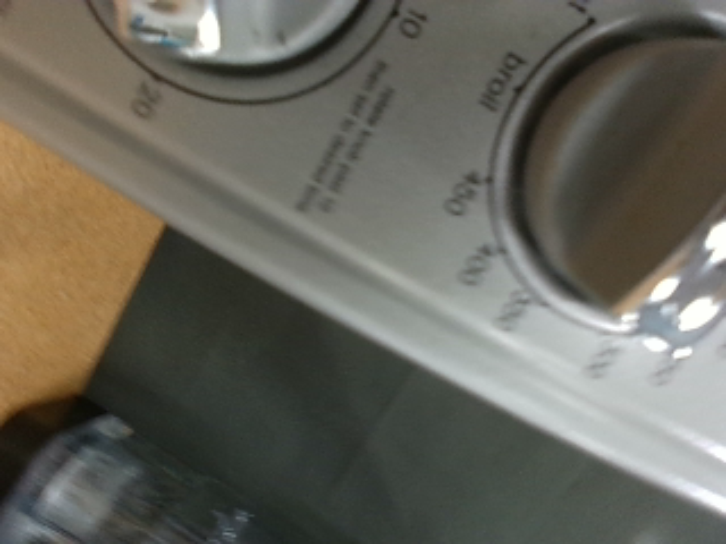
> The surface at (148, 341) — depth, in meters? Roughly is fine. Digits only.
0.50
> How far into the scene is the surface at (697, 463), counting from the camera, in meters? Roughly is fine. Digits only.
0.10
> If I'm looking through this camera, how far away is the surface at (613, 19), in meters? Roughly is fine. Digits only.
0.08
